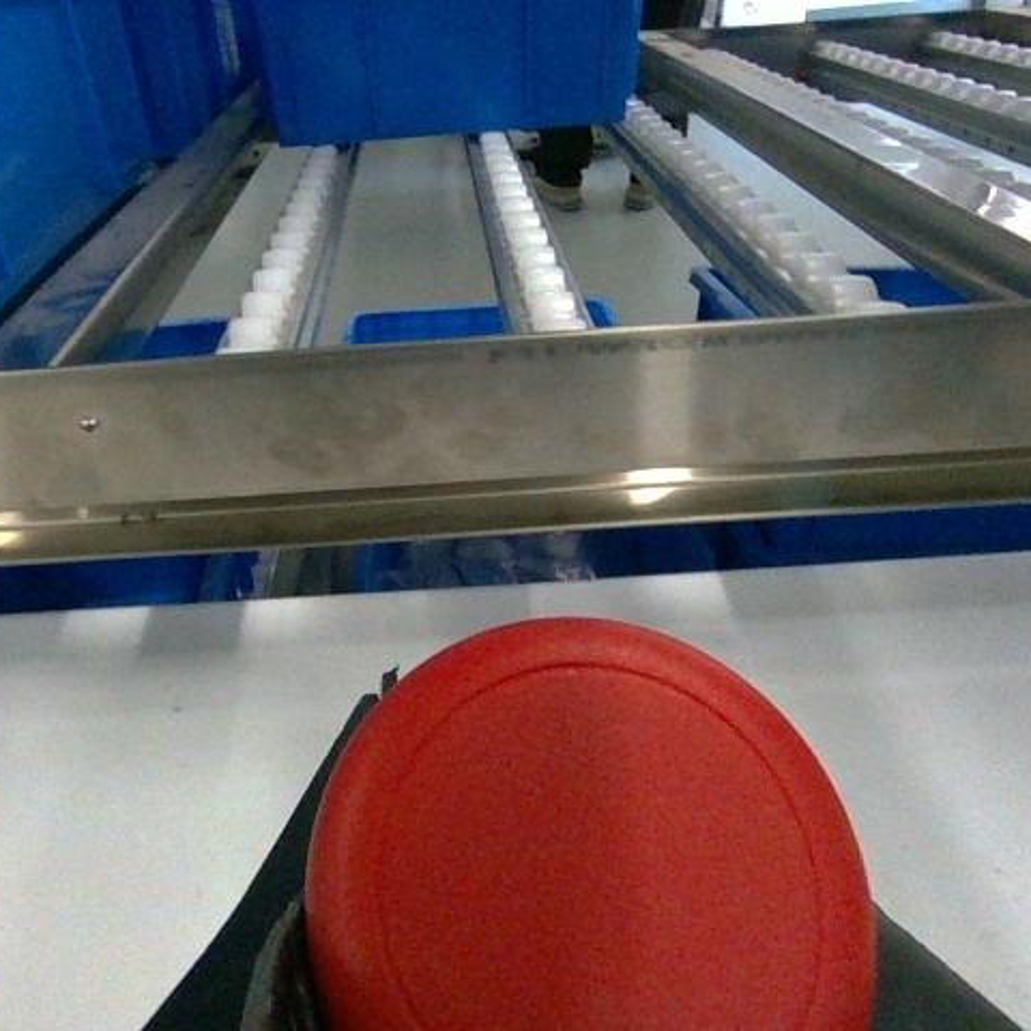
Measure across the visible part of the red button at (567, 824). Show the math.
True size ≈ 4.1 cm
Endpoints: (314, 824), (851, 824)
Size in the image = 851 − 314 = 537 px
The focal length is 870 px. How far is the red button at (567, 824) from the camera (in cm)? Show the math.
Distance from the camera = focal length × true size ÷ size in the image = 870 × 4.1 ÷ 537 = 6.6 cm
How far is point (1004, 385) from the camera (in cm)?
35.0
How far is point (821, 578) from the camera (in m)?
0.476
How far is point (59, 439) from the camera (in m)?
0.361
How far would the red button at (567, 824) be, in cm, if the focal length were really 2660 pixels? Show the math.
Distance from the camera = focal length × true size ÷ size in the image = 2660 × 4.1 ÷ 537 = 20.3 cm
